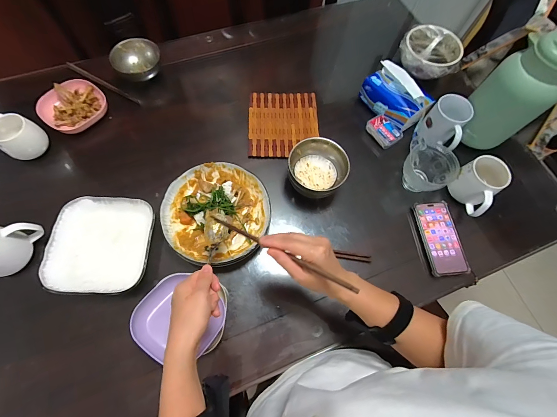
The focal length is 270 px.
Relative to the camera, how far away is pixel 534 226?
2.531 feet

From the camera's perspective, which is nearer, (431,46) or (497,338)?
(497,338)

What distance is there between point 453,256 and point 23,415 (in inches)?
34.38

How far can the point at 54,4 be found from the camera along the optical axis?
100.5 cm

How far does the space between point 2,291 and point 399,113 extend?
95.9 cm

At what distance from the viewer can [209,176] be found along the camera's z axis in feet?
2.03

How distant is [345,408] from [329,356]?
0.20 m

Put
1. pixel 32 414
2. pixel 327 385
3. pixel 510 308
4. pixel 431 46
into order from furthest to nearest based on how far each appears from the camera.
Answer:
pixel 510 308 → pixel 431 46 → pixel 32 414 → pixel 327 385

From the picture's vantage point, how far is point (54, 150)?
694 mm

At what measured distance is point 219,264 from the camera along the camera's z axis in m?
0.54

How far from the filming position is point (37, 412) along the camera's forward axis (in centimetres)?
47.5

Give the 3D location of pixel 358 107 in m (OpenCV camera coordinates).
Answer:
(0.219, -0.279, 0.759)

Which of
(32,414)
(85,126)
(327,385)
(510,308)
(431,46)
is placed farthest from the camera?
(510,308)

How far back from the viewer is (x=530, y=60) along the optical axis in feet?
1.82

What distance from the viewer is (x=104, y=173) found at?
0.80m

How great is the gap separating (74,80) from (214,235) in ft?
2.00

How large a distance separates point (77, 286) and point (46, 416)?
224 mm

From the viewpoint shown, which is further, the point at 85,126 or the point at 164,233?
the point at 85,126

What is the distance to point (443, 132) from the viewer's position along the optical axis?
0.68m

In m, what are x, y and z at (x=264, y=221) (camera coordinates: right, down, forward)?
(-0.031, 0.028, 0.575)

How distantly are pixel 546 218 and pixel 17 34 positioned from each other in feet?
6.96

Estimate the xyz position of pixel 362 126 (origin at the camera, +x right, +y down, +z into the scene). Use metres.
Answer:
(0.227, -0.222, 0.745)

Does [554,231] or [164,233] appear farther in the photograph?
[554,231]
